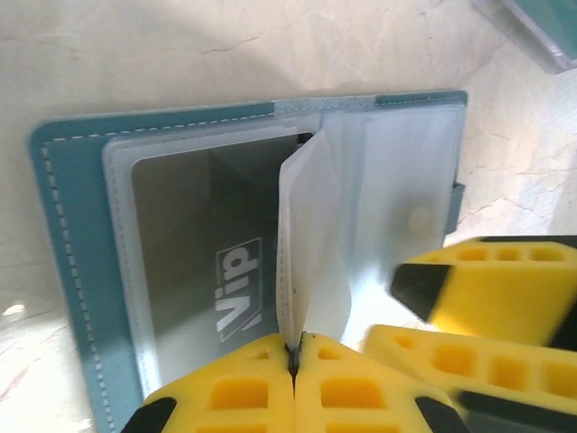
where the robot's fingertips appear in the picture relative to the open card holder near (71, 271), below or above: below
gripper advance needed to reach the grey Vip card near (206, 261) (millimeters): 20
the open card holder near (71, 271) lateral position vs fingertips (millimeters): left by 52
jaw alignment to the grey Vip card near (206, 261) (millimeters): left by 24; up by 15
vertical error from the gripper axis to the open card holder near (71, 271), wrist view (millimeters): up by 22
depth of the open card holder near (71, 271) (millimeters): 87
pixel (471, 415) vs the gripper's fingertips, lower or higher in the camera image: lower
